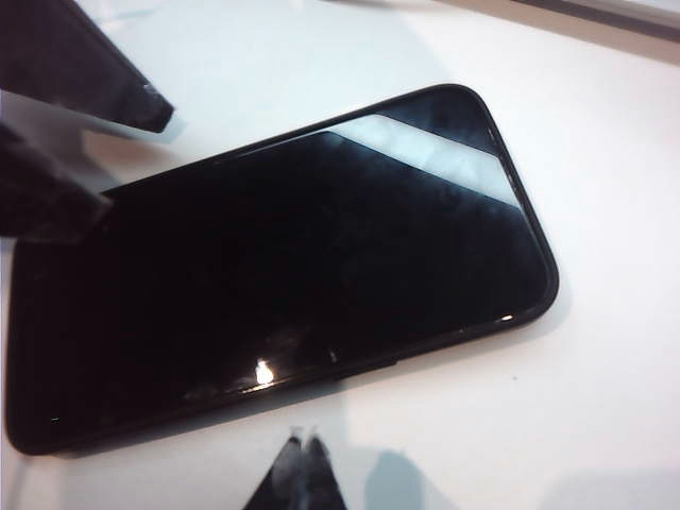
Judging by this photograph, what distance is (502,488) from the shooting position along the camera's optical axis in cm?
12.3

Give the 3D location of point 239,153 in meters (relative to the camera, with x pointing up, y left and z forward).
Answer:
(0.034, 0.036, 0.163)

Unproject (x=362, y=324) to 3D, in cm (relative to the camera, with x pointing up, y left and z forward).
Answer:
(-2.0, -0.5, 13.4)

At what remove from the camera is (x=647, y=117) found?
6.03 inches

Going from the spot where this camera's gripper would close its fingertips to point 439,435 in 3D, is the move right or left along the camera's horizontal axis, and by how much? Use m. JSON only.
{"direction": "right", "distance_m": 0.034}

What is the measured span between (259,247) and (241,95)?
0.232ft

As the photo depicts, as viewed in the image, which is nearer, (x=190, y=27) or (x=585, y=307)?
(x=585, y=307)

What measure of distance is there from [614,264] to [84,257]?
0.16 meters

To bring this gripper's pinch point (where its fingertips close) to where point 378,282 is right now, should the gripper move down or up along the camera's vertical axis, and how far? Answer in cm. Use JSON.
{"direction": "up", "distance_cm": 2.9}

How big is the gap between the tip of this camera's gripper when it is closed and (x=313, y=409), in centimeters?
4.3

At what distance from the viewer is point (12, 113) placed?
203mm

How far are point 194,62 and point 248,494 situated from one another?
0.525 ft

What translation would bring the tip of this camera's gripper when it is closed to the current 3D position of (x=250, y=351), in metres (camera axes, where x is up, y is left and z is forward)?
(0.009, 0.018, 0.041)

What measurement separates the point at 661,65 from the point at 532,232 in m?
0.08

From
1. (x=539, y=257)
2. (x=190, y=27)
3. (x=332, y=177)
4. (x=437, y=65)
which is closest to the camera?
(x=539, y=257)

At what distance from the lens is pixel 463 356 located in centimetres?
13.6

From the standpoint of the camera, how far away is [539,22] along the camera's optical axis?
0.17 m

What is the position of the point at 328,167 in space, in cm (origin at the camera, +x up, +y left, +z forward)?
(2.8, 0.6, 15.4)

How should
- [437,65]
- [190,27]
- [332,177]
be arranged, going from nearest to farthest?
[332,177]
[437,65]
[190,27]

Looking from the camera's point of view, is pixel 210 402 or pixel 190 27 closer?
pixel 210 402

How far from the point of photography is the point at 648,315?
0.13 metres

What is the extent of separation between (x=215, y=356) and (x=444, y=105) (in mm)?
105

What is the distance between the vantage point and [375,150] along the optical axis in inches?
6.05

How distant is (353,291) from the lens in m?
0.14

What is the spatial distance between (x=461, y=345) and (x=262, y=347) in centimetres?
5.6

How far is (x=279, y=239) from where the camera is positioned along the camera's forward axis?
0.15 metres
